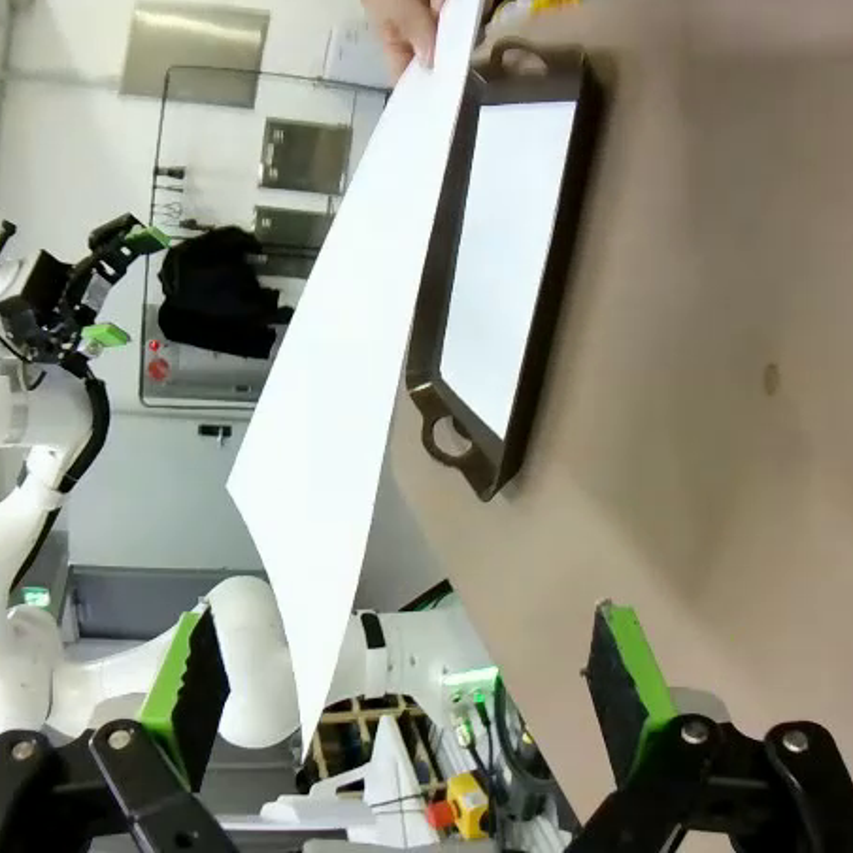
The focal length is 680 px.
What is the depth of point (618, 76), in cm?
44.1
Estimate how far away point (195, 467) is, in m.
4.698
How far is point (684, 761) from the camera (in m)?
0.092
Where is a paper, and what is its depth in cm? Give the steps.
Pixel: (514, 191)
Endpoints: (474, 411), (528, 104)
Size in the image = sqrt((528 - 474)**2 + (411 - 104)**2) = 312 px
Real size ~ 29.9 cm
Depth = focal length * real size / size in the image = 680 * 29.9 / 312 = 65.2 cm
